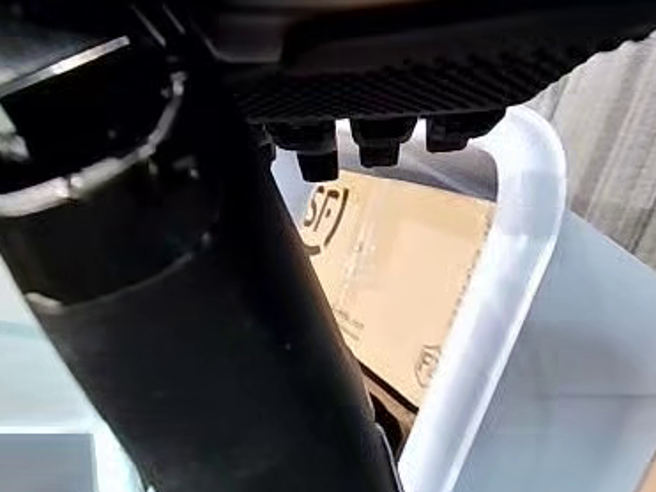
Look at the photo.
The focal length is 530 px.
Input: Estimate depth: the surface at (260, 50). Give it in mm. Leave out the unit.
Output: 68
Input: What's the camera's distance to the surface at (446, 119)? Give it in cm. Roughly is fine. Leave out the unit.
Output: 11
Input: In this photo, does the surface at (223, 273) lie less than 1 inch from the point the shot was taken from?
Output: no
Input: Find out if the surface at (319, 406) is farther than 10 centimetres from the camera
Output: no
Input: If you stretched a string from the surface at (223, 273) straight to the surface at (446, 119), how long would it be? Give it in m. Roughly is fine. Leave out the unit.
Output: 0.06
